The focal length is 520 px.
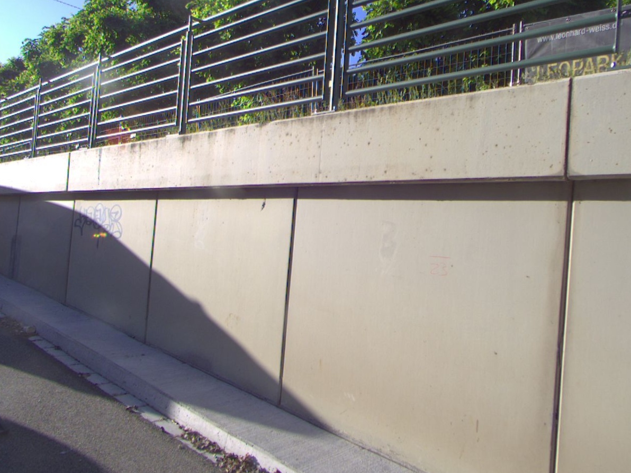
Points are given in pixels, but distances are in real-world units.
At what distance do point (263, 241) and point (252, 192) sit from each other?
0.43 metres

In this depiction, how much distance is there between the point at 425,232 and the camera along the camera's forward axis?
324 cm

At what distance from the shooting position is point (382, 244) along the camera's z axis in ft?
11.3

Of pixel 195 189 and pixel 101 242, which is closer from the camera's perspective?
pixel 195 189

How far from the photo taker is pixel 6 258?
8.33 meters

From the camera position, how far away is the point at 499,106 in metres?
2.87

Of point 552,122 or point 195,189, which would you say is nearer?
point 552,122

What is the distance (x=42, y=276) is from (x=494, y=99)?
21.6ft

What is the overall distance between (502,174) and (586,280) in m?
0.68

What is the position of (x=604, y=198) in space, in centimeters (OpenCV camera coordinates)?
(145, -18, 259)

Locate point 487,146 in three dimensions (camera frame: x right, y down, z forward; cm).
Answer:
(96, -48, 290)

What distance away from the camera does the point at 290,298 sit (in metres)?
4.00

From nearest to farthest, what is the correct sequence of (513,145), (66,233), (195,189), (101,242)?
(513,145), (195,189), (101,242), (66,233)

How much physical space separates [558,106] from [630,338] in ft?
3.80

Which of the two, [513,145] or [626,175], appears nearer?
[626,175]

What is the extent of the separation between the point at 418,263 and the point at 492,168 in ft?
2.42

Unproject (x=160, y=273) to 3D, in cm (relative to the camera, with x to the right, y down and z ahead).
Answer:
(-154, 35, 525)

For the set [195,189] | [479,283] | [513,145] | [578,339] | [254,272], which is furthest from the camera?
[195,189]

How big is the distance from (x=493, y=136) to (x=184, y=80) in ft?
11.3

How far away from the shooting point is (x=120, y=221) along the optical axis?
5.87 m

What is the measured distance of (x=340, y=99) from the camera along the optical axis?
393 centimetres

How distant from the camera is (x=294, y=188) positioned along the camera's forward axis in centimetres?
397

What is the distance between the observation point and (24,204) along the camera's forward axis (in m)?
7.93
